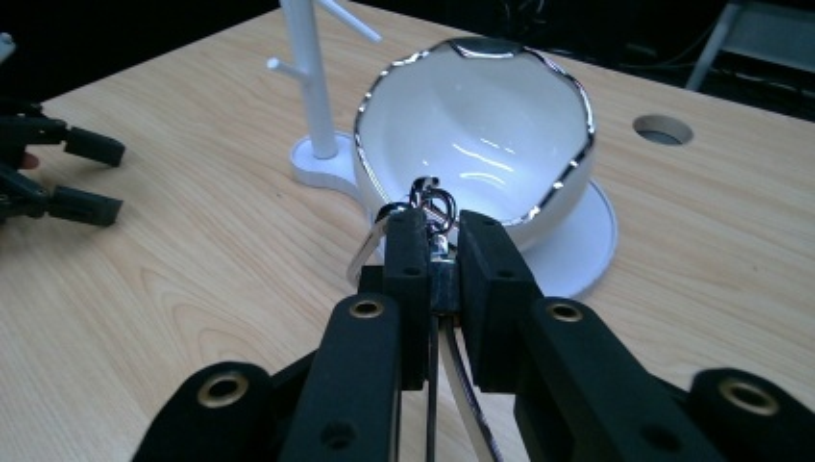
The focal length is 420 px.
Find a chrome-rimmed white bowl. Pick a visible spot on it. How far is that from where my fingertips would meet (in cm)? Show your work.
Where the fingertips would meet: at (439, 255), depth ≈ 11.2 cm
Chrome-rimmed white bowl: at (473, 116), depth ≈ 28.8 cm
Forward = object depth - fingertip depth = 28.8 - 11.2 = 17.6 cm
Right of the fingertips ≈ 3.7 cm
Down from the fingertips ≈ -8.5 cm
Distance = sqrt(forward^2 + right^2 + down^2) = sqrt(17.6^2 + 3.7^2 + (-8.5)^2) = 19.9 cm
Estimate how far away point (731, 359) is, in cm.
22.4
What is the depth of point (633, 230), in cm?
29.1
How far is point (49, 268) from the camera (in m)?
0.292
